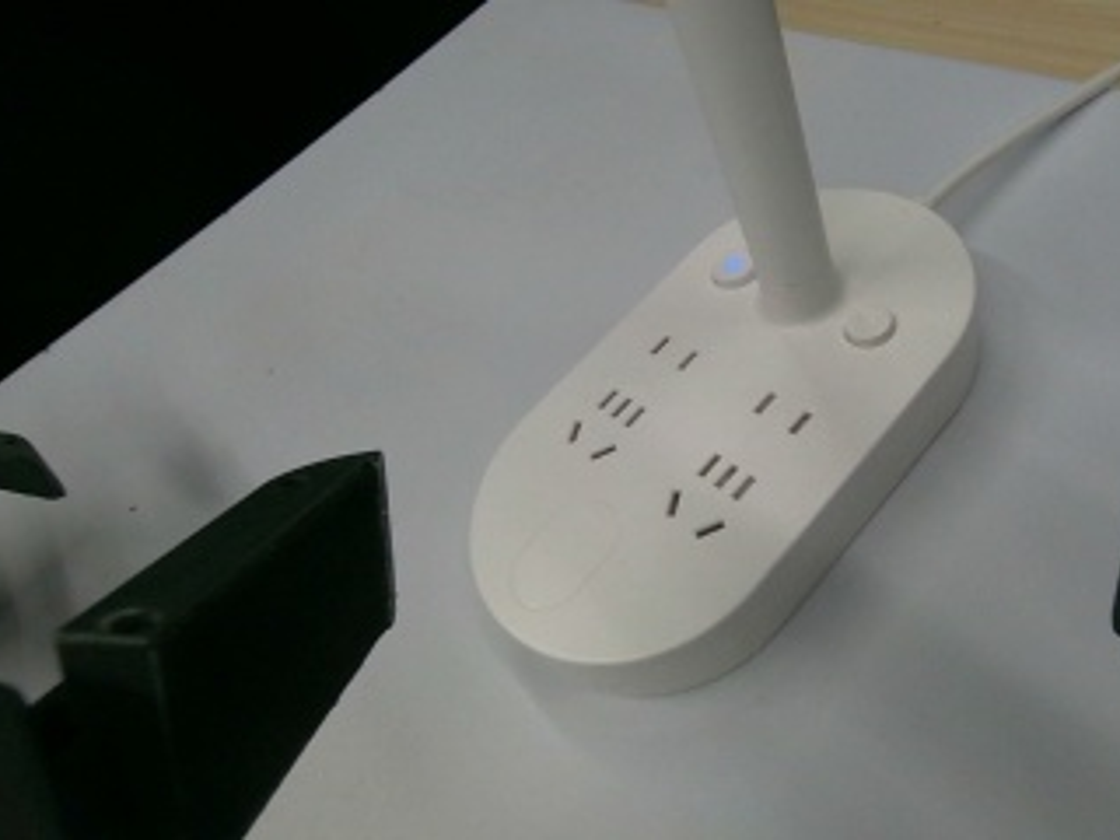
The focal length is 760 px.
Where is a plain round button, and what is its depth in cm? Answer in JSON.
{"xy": [873, 327], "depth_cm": 21.5}
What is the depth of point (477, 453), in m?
0.28
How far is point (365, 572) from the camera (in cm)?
8.5
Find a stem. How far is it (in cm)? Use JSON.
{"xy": [757, 141], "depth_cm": 18.0}
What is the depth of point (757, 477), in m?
0.20
